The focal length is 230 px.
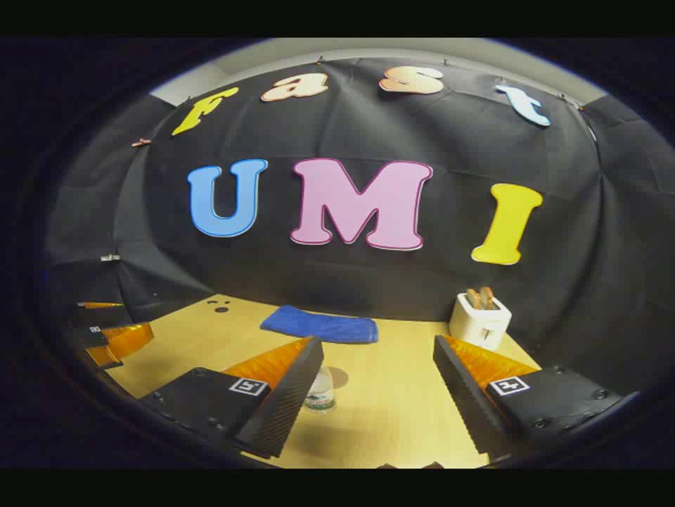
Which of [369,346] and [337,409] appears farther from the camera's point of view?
[369,346]

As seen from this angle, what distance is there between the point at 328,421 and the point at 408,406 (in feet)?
0.523

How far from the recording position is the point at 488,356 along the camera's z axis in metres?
0.091

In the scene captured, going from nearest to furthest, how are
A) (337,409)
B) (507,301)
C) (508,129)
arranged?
1. (337,409)
2. (508,129)
3. (507,301)

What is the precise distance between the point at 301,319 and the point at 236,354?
24.7cm

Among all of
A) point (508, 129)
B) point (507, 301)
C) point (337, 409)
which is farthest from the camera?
point (507, 301)

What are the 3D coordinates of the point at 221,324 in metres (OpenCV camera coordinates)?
(-0.364, 0.237, 0.588)

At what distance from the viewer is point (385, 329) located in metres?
0.649

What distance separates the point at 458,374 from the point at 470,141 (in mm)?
631

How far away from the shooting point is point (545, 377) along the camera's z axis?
49 millimetres

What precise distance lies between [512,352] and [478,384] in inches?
24.52

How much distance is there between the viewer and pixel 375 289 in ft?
2.135

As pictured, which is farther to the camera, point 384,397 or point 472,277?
point 472,277

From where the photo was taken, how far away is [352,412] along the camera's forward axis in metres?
0.315

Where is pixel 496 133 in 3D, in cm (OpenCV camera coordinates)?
(42.7, -40.0, 42.7)

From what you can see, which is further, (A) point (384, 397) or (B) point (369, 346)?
(B) point (369, 346)

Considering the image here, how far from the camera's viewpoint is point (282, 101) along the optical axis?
53.0 centimetres

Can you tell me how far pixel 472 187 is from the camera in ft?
1.630

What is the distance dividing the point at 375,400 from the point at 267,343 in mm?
319

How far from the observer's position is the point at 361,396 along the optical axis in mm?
362

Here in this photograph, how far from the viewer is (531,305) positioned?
54.4cm

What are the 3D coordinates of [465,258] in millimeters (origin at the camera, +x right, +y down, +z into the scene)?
(364, 16, 562)

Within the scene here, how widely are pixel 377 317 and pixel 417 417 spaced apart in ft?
1.394
